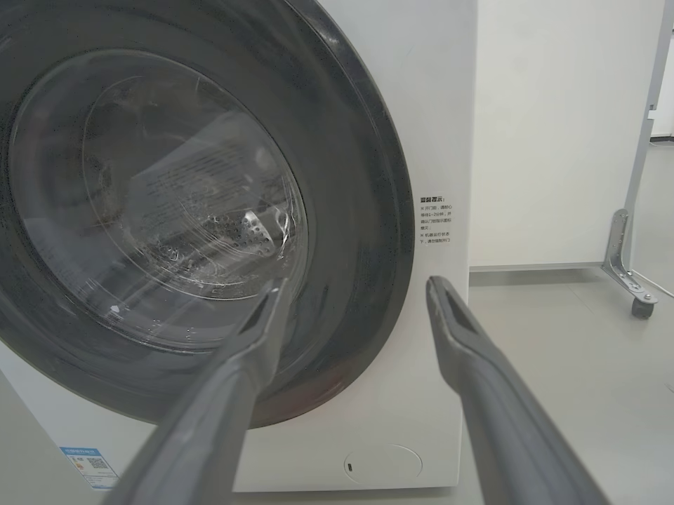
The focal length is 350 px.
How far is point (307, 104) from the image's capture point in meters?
0.274

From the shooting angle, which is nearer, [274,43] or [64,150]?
[274,43]

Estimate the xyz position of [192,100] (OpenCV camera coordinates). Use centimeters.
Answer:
(-11.9, -12.7, 31.1)

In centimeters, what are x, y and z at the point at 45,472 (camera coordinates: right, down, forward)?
(-56.3, 42.5, 66.6)

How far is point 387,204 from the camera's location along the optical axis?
0.962 feet

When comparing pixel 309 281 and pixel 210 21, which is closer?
pixel 210 21

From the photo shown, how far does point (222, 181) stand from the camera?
0.355 meters

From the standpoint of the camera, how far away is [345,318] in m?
0.340

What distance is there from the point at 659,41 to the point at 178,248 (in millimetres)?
1044

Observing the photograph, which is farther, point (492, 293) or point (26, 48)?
point (492, 293)

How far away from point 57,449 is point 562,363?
106.6 cm

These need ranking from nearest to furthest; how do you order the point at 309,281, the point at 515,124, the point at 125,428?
the point at 309,281
the point at 125,428
the point at 515,124

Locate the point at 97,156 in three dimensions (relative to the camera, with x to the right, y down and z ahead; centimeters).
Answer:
(-23.0, -9.3, 36.1)

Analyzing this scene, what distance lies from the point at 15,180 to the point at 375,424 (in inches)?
18.03

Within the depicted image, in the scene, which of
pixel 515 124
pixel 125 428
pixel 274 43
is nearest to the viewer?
pixel 274 43

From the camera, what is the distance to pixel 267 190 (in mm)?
341

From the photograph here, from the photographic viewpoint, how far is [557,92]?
764 mm

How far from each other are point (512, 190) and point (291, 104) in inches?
29.60

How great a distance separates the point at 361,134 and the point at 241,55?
0.102 meters

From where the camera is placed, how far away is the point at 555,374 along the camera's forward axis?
656mm

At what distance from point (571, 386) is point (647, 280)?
1.800 feet

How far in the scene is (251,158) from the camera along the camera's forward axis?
1.074 feet

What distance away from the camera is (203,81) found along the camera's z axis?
0.290m
